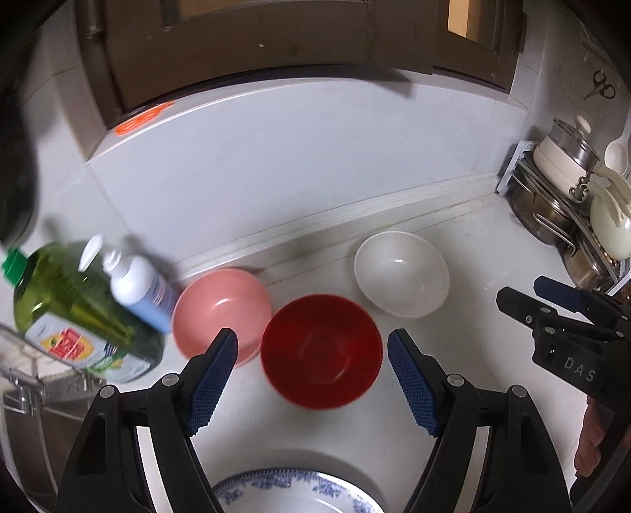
Prompt: ok so the white bowl at 402,274 and the red bowl at 322,351, which one is further away from the camera in this shot
Response: the white bowl

Prompt: Which is the more faraway one, the surface at 452,264 or the pink bowl at 223,310?
Response: the surface at 452,264

Prompt: Give me the direct distance from the surface at 380,113 to the pink bowl at 223,310. Round it.
Response: 31 cm

Prompt: please estimate depth for the surface at 508,232
Round it.
Response: 39 cm

Prompt: The surface at 380,113: less than 40 cm from camera?
Response: yes

Prompt: how far away is the red bowl at 322,351 from the surface at 206,156
Round it.
Response: 24 cm

